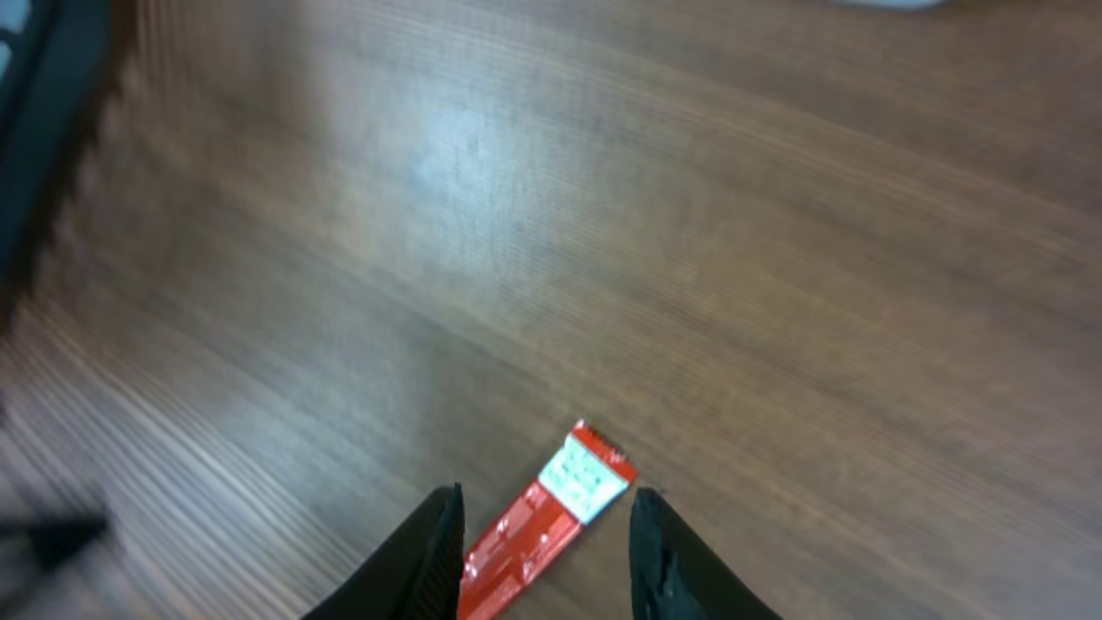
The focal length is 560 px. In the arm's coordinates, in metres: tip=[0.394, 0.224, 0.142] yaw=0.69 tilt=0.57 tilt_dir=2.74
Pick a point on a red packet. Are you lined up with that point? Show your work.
Red packet: at (588, 474)
Where the gripper would land: (646, 415)
Error right in the picture ≈ -0.025 m
Error up in the picture ≈ -0.027 m
Picture right, in the arm's axes = (cos(yaw), sin(yaw)) = (cos(0.69), sin(0.69)) = (0.771, 0.637)
Picture up, in the arm's axes = (-sin(yaw), cos(yaw)) = (-0.637, 0.771)
Move = error right × picture right + error up × picture up = -0.025 × (0.771, 0.637) + (-0.027) × (-0.637, 0.771) = (-0.002, -0.037) m
Target = tip + move = (0.394, 0.224) + (-0.002, -0.037) = (0.392, 0.187) m
Distance to move = √((-0.002)² + (-0.037)²) = 0.037 m
Lined up (within 0.02 m)? 0.037 ≥ 0.02, so no
